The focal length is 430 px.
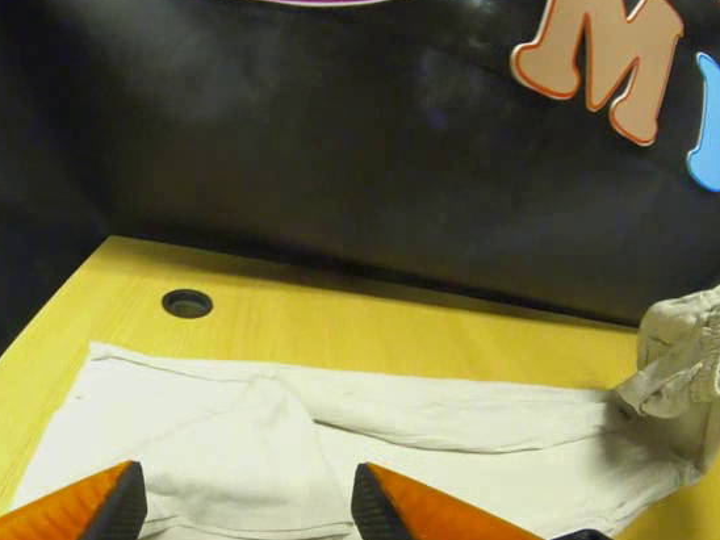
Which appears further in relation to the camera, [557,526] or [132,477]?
[557,526]

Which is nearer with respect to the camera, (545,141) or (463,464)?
(463,464)

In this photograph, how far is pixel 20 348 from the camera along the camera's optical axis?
26.9 cm

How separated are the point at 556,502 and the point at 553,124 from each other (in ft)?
1.367

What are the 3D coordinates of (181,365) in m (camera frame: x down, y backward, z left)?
(0.089, -0.311, 0.143)

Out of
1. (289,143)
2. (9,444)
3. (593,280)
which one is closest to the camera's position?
(9,444)

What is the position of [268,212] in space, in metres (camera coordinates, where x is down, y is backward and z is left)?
(-0.069, -0.428, 0.093)

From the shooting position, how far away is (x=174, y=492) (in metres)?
0.197

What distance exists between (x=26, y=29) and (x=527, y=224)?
1.914 ft

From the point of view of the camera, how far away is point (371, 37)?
316 millimetres

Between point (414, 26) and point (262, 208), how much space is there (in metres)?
0.258

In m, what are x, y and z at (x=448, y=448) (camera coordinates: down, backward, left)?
(0.163, -0.316, -0.081)

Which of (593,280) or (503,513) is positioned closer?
(503,513)

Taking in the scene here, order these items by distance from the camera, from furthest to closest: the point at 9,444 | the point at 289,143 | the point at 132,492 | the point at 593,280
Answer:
the point at 593,280
the point at 289,143
the point at 9,444
the point at 132,492

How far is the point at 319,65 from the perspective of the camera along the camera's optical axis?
326mm

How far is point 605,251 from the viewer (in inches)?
21.00

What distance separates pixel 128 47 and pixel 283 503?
1.377ft

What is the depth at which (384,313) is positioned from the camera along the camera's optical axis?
490 millimetres

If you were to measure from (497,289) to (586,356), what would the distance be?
0.607ft

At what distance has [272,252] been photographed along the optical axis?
0.494 meters

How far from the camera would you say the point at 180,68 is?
30.5 cm

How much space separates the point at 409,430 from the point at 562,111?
0.390m

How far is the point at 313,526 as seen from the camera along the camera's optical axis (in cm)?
20.7
